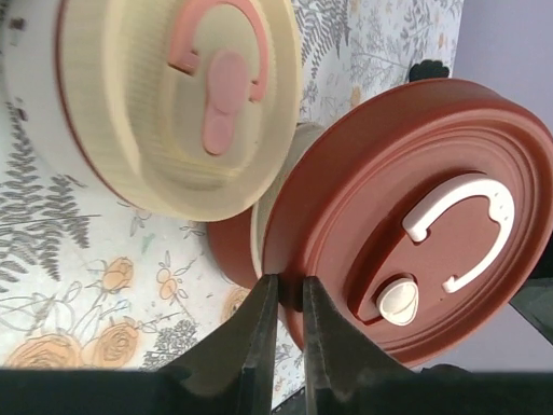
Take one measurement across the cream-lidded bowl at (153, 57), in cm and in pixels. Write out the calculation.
Physical span ≈ 12.3 cm
Opposite edges: (9, 91), (300, 91)
Span in pixels = 300 - 9 = 291 px
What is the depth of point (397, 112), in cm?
13.3
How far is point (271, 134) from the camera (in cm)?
22.4
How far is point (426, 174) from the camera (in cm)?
14.7
